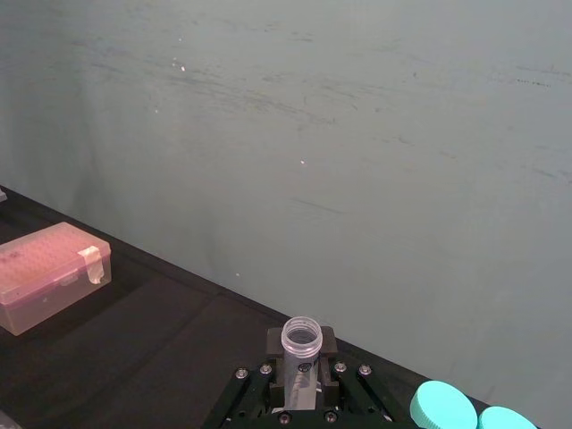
- The tube at (301, 336) vs pixel (453, 177): is the first one farther from the camera? True or false?
- False
- From this vantage point, how far off is pixel (104, 351), in centimetres?
- 35 centimetres
- Quick one: depth of pixel (484, 88), in centimetres?
- 54 centimetres
- Distance from the tube at (301, 336) to pixel (524, 150), in centimetres?
- 56 centimetres
- which of pixel (262, 129) and pixel (524, 150) does the camera see from farther away
- Pixel (262, 129)
